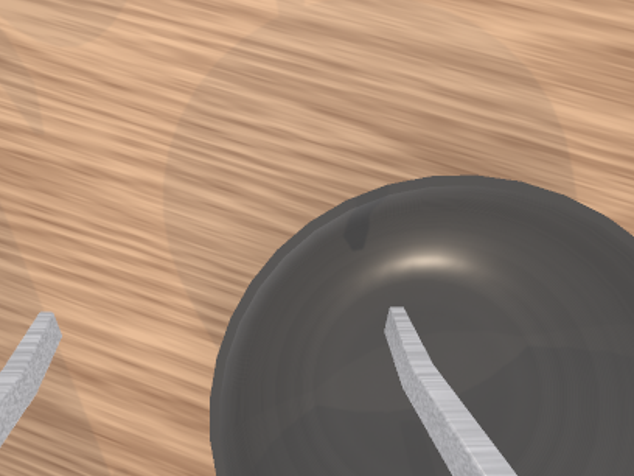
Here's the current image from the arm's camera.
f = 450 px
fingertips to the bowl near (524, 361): 0.11 meters.
